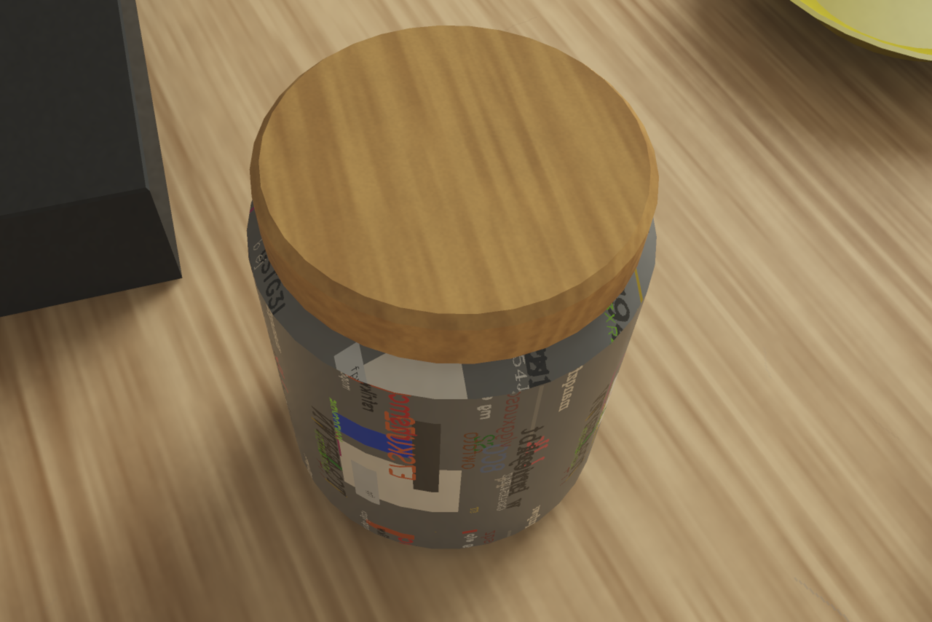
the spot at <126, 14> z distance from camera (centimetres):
30.2
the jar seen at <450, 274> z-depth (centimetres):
15.6
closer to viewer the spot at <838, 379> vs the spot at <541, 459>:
spot at <541, 459>
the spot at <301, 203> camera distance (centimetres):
16.4
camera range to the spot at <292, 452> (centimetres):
25.2
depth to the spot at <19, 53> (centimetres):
27.6
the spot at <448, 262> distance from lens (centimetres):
15.8
